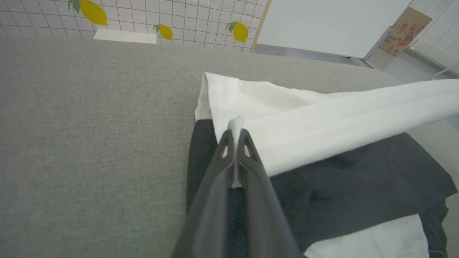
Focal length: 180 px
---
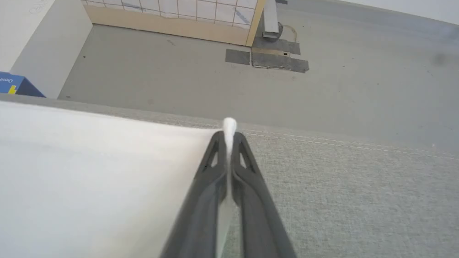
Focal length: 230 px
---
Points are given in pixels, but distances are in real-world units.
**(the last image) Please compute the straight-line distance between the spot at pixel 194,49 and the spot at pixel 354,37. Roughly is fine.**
around 0.54 m

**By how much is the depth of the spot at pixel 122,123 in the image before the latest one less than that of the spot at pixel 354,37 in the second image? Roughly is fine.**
0.56 m

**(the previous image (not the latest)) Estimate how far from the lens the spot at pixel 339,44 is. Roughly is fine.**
around 1.27 m

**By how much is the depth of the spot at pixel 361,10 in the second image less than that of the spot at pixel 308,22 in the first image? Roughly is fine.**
0.34 m

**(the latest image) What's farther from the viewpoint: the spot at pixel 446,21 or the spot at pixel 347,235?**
the spot at pixel 446,21

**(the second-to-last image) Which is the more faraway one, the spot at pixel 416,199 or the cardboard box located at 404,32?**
the cardboard box located at 404,32

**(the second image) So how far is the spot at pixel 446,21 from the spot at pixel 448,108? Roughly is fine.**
around 0.32 m

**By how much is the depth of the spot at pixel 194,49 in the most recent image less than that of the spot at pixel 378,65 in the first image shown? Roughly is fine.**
1.11 m

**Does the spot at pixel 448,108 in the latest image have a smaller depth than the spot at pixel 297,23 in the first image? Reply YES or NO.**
YES

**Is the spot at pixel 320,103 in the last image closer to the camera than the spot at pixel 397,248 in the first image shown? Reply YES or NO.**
NO

